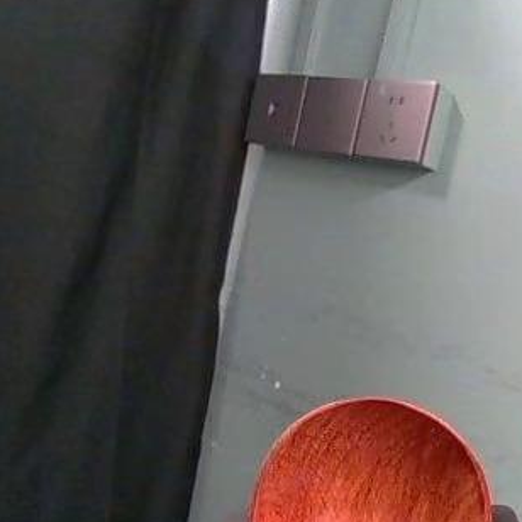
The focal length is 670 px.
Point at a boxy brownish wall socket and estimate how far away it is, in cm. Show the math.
Location: (331, 116)
Opposite edges: (348, 156), (360, 78)
Apparent size = √((360 − 348)² + (156 − 78)²) = 79 px
Physical size ≈ 8.6 cm
Distance from the camera = focal length × physical size ÷ apparent size = 670 × 8.6 ÷ 79 = 72.9 cm
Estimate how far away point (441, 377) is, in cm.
71.0
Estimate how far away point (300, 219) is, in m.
0.838
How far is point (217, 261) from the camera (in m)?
0.873
